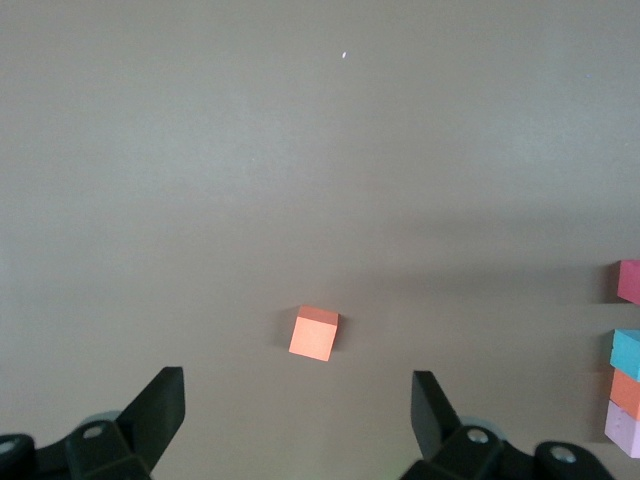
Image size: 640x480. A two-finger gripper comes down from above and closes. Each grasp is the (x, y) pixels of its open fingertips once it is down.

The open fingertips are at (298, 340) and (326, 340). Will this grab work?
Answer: No

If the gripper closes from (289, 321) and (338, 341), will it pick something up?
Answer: Yes

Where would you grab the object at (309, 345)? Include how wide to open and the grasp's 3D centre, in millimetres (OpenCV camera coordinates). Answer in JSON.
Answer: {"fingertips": [[289, 324], [339, 337]], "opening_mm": 82, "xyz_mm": [-14, 139, 619]}

